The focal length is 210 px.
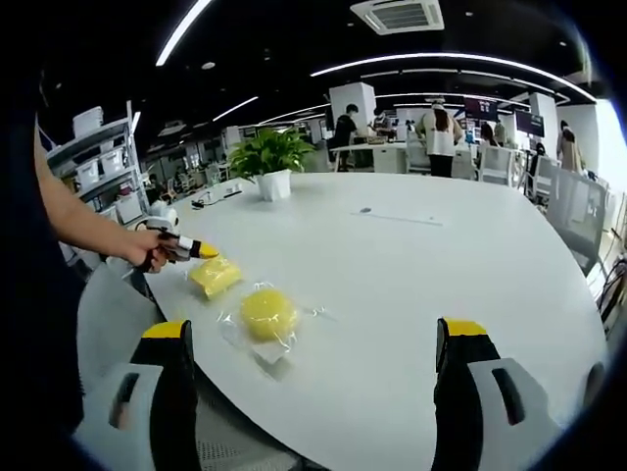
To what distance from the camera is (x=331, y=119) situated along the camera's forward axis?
5311mm

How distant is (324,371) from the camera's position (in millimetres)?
208

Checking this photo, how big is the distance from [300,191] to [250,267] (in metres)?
0.640

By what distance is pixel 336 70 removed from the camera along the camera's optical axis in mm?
3632

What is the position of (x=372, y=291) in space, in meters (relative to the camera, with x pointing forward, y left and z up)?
(0.325, -0.096, -0.099)

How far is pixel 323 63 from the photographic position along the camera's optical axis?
10.601 feet

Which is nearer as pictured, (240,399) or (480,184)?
(240,399)

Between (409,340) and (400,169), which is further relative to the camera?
(400,169)

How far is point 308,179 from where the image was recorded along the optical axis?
4.293 ft

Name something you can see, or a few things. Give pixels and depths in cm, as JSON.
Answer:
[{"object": "white table", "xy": [431, 265], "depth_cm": 35.5}]

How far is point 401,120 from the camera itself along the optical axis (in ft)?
17.530

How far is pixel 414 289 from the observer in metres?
0.307

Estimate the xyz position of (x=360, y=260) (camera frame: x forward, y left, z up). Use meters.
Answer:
(0.415, -0.092, -0.058)

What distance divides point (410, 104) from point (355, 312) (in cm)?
684.0

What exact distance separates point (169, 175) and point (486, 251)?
265.09 inches

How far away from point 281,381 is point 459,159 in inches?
123.01

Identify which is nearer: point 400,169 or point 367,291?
point 367,291

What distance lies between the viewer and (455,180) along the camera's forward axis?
35.54 inches
